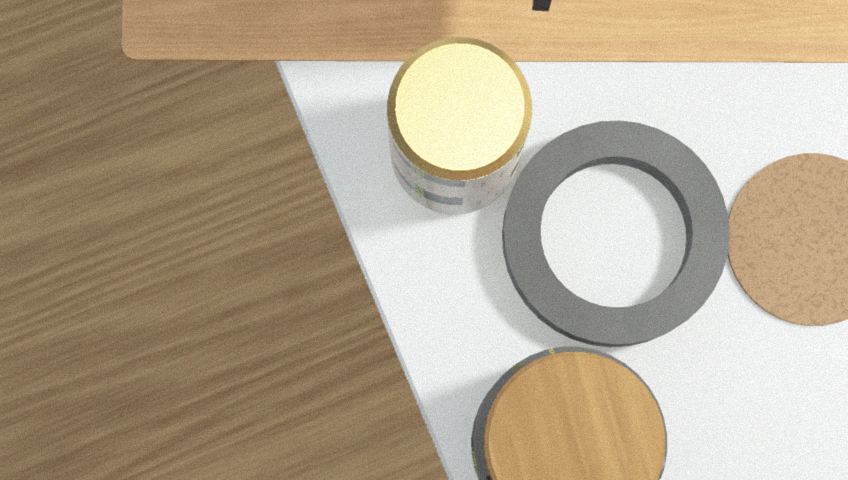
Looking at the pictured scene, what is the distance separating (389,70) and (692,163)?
16.3 centimetres

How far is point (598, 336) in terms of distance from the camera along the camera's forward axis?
932mm

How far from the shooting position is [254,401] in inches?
70.84

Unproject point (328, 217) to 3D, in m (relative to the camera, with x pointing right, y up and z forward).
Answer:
(-0.093, 0.022, 1.821)

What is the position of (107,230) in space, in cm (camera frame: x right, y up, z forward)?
(-30.6, 0.9, 181.9)

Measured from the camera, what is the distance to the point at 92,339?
180.6cm

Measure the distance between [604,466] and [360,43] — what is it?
0.863 ft

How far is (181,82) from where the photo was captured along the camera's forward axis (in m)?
1.84

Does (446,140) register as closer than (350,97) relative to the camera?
Yes

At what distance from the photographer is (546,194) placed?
940 mm

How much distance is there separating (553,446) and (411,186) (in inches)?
6.00

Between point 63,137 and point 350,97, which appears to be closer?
point 350,97

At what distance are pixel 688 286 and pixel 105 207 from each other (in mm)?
992

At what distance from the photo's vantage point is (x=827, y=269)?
95.6cm

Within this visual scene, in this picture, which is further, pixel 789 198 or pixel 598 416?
pixel 789 198

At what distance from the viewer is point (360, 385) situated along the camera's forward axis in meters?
1.80

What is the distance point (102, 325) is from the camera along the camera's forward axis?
71.18 inches
